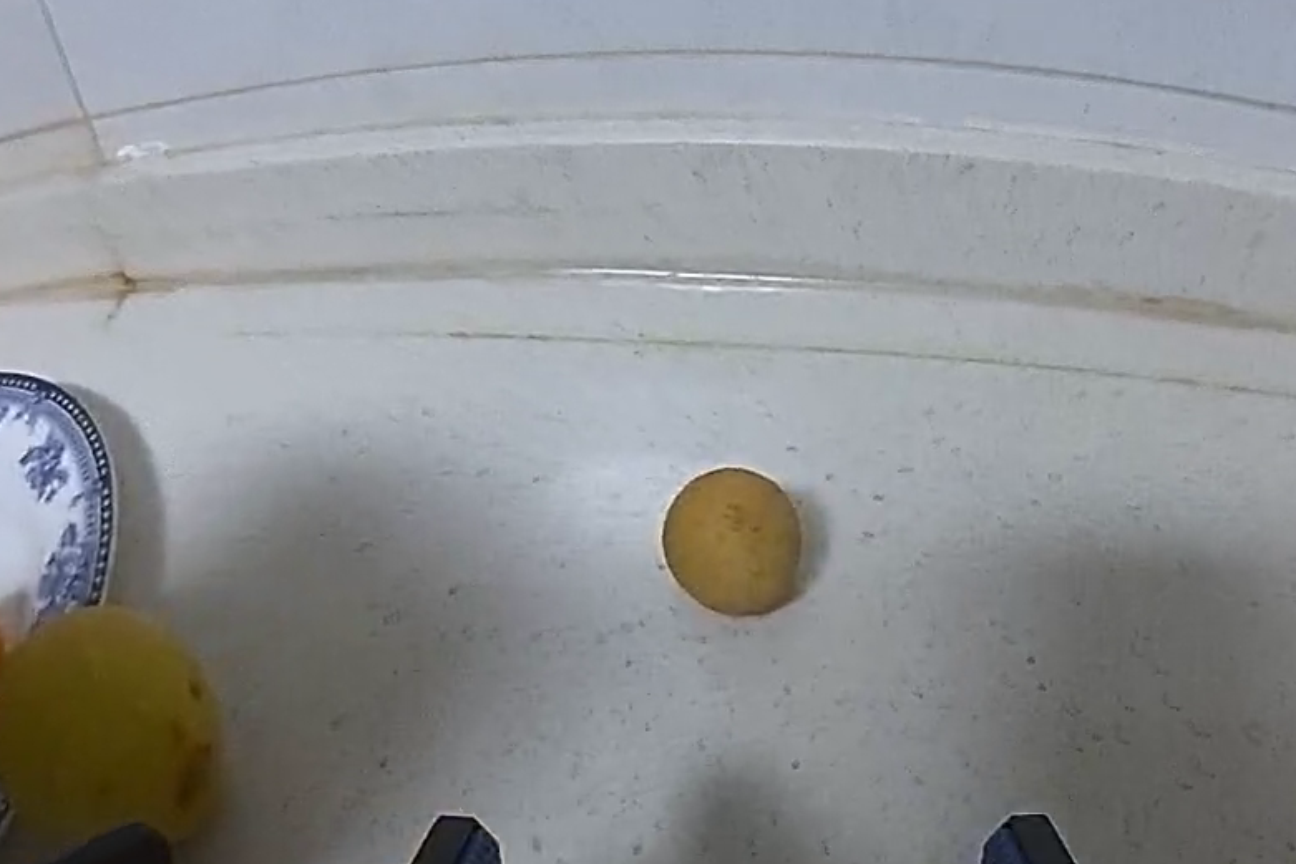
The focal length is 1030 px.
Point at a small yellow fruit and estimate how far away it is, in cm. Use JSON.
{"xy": [729, 538], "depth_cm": 19.4}
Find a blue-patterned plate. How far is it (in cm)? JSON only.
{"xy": [29, 538], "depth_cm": 22.2}
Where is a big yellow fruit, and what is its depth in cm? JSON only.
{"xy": [103, 718], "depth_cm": 15.2}
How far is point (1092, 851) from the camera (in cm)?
17.1
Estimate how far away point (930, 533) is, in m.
0.218
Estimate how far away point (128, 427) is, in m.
0.258
